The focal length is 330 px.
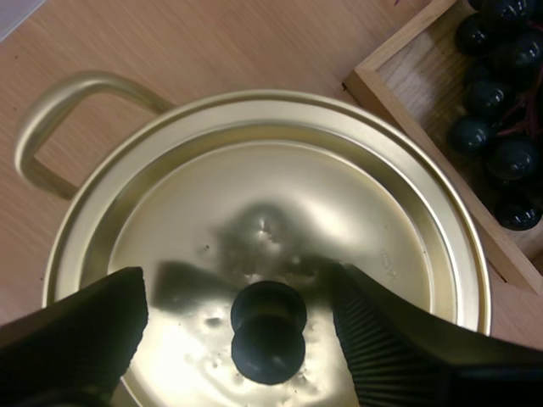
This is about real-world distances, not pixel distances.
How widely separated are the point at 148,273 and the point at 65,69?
141mm

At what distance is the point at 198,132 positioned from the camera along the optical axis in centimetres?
12.2

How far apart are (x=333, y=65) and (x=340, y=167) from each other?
9.4cm

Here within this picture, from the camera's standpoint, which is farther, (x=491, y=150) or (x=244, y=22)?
(x=244, y=22)

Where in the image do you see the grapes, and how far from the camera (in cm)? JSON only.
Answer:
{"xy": [497, 103], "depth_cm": 15.6}

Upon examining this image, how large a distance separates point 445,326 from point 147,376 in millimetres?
118

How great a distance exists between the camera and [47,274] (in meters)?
0.121

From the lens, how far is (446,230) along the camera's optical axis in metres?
0.128

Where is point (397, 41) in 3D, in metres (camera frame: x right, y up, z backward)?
(0.062, 0.084, -0.170)

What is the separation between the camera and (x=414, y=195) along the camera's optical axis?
0.127 meters

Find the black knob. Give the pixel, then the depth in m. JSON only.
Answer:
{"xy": [268, 329], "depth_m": 0.100}

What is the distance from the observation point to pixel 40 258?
19.7 centimetres

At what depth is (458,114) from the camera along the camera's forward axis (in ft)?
0.620

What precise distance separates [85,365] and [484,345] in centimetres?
9.1

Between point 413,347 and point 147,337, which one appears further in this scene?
point 147,337

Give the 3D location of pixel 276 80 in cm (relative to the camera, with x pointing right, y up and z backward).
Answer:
(-0.1, 7.2, -19.4)

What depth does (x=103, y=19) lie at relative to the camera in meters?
0.189

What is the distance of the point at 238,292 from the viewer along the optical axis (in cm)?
12.6
